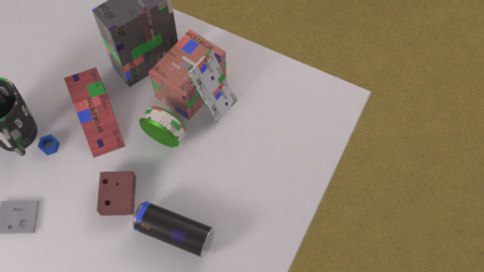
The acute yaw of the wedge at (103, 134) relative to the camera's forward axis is 24 deg.
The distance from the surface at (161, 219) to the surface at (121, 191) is 9.8 cm.
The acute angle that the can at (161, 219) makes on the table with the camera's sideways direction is 22 deg.
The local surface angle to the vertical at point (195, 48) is 90 deg.
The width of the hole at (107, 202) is 1.0 cm.
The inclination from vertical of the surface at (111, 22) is 90 deg.
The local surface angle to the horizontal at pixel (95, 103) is 25 deg.
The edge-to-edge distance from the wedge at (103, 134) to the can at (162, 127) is 4.5 cm.
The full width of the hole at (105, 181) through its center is 1.1 cm.
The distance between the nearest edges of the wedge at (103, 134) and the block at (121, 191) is 4.5 cm.
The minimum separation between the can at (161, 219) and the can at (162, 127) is 11.5 cm.
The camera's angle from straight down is 26 deg.
